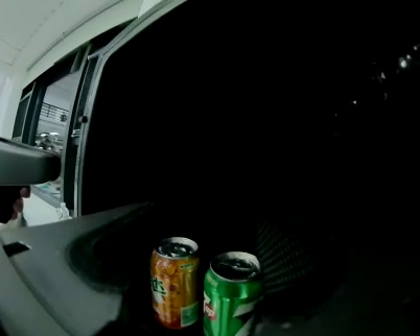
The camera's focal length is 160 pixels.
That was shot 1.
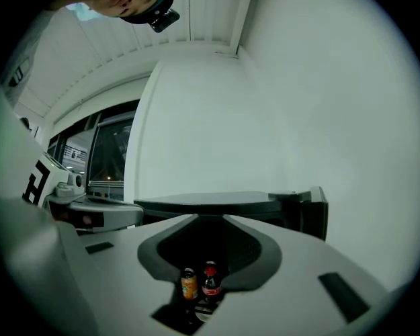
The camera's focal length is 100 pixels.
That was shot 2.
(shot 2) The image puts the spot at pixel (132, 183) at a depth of 21.8 inches.
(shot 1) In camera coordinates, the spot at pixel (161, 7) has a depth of 3.6 inches.
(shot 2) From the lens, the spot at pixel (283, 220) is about 6.0 inches away.
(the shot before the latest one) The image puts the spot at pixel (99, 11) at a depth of 39.1 inches.
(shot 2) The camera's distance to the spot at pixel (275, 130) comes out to 22.8 inches.
